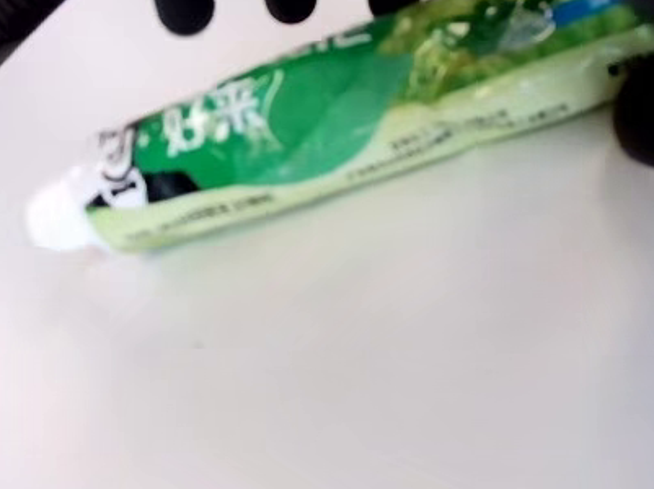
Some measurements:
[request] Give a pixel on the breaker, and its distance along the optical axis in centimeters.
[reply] not found
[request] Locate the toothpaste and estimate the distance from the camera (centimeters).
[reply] (343, 132), 13.1 cm
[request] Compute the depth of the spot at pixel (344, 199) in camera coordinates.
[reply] 14.3 cm
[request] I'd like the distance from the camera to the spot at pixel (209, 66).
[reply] 22.5 cm
